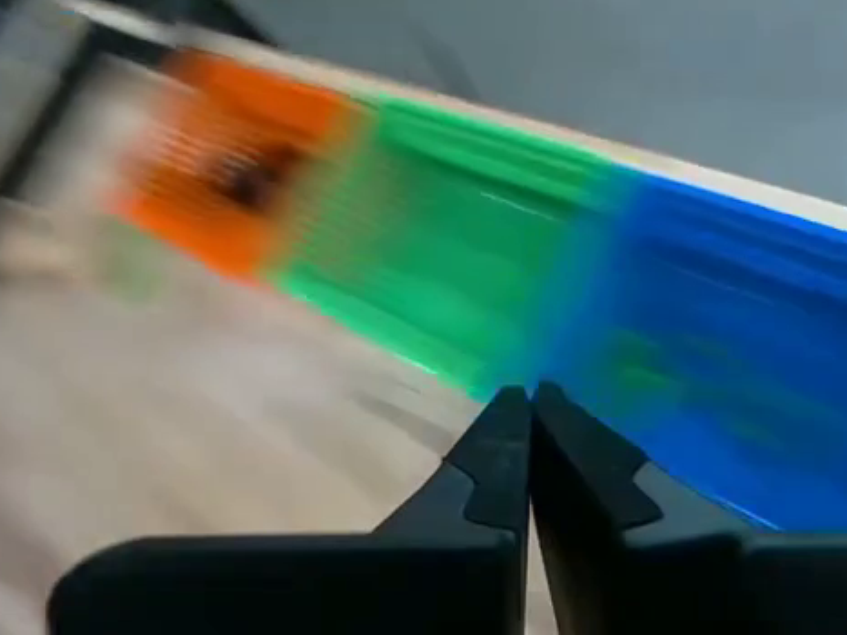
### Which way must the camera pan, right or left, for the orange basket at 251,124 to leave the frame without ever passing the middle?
Right

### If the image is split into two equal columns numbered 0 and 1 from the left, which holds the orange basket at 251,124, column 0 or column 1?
Column 0

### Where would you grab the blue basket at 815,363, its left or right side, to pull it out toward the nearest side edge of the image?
Right

